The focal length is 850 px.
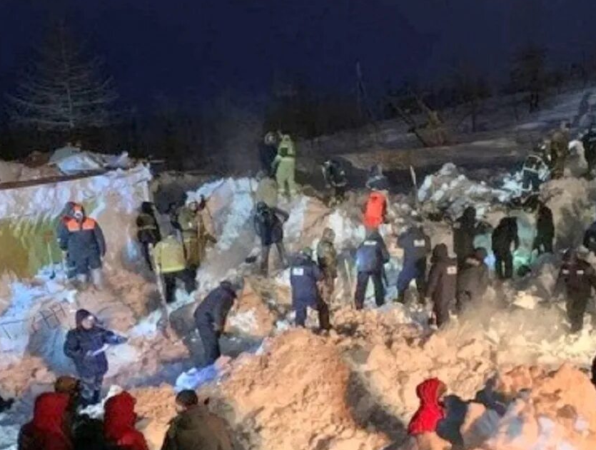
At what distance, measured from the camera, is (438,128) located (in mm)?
31655

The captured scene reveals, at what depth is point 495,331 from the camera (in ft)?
38.0

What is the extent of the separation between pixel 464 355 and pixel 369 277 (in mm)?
2769

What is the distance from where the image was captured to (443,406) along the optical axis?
6978mm

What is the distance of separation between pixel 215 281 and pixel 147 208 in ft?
6.96

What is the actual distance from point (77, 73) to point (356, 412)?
3708 cm

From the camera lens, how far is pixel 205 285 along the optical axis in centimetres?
1523

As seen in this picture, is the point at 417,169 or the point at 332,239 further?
the point at 417,169

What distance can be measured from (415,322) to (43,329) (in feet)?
20.5

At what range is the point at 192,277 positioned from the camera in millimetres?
14930

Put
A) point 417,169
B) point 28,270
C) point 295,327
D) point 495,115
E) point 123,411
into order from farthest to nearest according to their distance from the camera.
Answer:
point 495,115 > point 417,169 > point 28,270 > point 295,327 > point 123,411

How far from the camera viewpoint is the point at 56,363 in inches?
534

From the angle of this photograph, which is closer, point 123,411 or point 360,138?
point 123,411

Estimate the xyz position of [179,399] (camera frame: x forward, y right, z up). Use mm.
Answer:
(7178, -1004, -1482)

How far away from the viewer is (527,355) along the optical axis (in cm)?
1114

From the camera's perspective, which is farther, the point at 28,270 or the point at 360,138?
the point at 360,138

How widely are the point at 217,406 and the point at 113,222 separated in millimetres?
7507

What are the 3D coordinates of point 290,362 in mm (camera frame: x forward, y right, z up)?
(10522, -98, -1711)

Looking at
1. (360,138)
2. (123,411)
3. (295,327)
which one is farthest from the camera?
(360,138)

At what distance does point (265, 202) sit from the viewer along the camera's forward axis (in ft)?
51.2

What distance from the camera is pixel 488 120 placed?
44.4m

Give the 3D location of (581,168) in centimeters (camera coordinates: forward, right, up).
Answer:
(1752, 583, 116)

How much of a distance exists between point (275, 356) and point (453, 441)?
5368 millimetres
